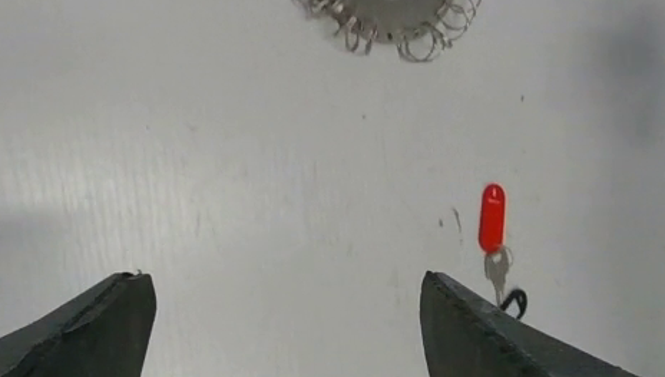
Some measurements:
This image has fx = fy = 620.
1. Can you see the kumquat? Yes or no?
no
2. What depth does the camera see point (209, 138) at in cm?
Depth: 29.4 centimeters.
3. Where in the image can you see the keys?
(492, 220)
